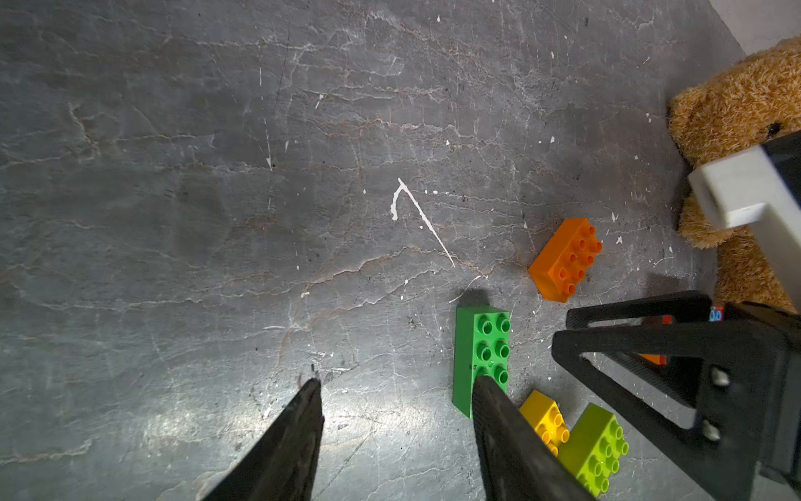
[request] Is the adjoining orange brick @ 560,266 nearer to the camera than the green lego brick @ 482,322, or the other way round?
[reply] the green lego brick
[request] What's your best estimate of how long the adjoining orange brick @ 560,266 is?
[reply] 6.6 cm
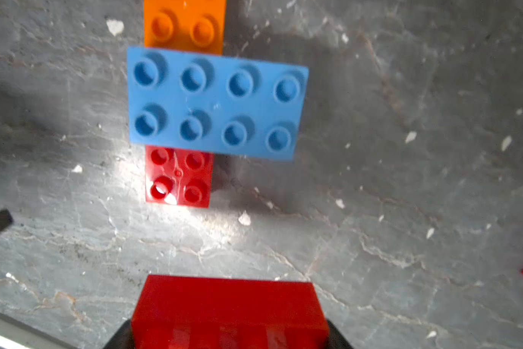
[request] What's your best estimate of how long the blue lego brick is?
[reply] 6.3 cm
